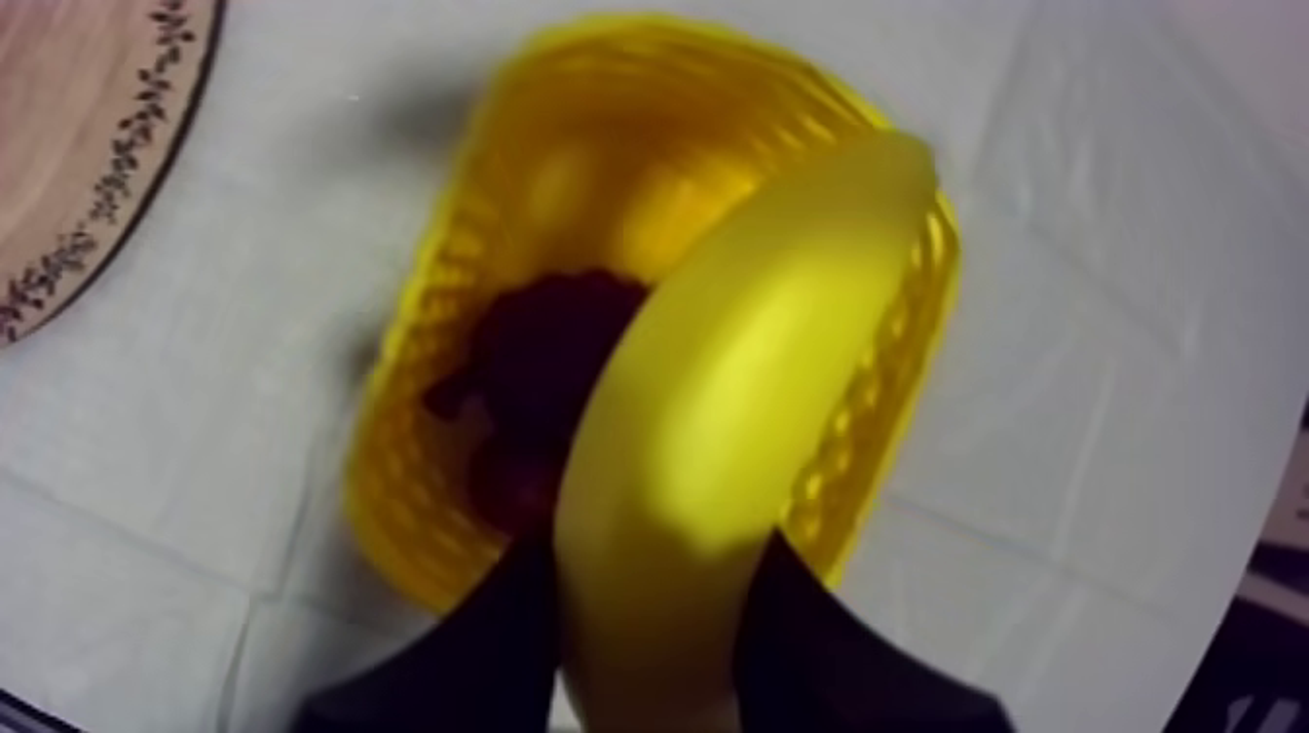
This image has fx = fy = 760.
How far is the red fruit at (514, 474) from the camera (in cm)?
30.2
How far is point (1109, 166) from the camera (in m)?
0.387
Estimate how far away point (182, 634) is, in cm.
29.7
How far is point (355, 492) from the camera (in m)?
0.213
